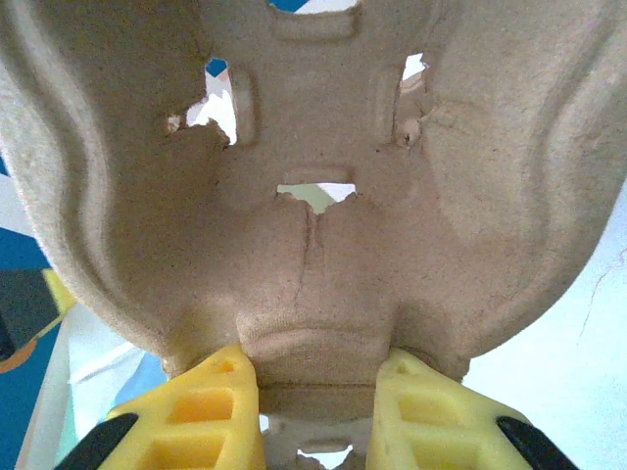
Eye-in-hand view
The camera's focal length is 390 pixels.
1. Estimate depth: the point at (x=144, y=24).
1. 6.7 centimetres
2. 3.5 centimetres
1
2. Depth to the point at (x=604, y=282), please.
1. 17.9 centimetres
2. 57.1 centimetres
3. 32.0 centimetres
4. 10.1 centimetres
3
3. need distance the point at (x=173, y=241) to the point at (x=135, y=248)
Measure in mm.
9 millimetres
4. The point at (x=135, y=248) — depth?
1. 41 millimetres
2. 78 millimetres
2
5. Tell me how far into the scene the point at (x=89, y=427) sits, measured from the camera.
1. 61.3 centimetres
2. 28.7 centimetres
1
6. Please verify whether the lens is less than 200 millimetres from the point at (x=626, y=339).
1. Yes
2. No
2
